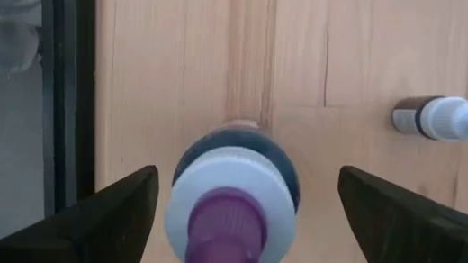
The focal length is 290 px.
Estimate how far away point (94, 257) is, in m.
0.061
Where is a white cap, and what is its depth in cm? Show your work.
Location: (457, 119)
Edge pixels: (460, 97), (460, 140)
Size in pixels = 140 - 97 = 43 px
True size: about 1.7 cm
Depth = focal length * true size / size in pixels = 290 * 1.7 / 43 = 11.5 cm
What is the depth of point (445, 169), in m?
0.149
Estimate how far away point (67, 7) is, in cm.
16.0
